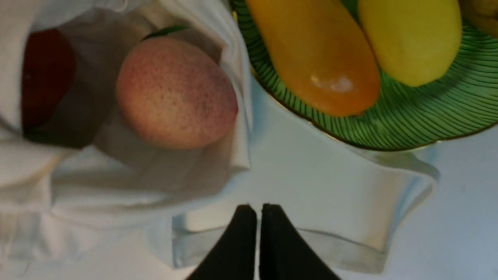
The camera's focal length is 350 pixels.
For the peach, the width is 2.7 inches.
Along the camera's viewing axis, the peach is 8.1 inches out.
